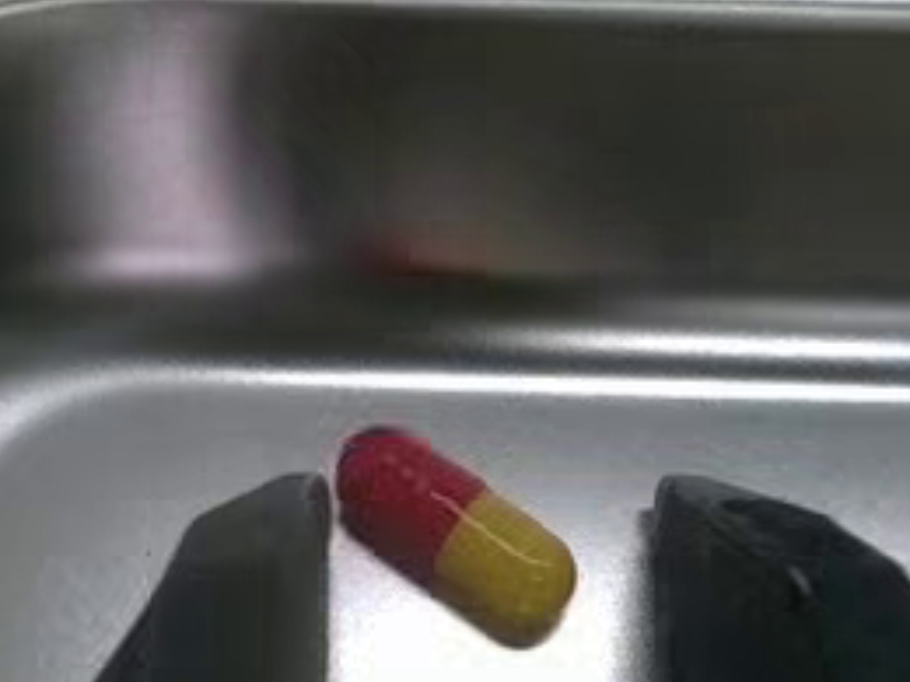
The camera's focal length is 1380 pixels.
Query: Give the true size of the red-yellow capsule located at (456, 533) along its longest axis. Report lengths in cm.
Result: 2.0 centimeters
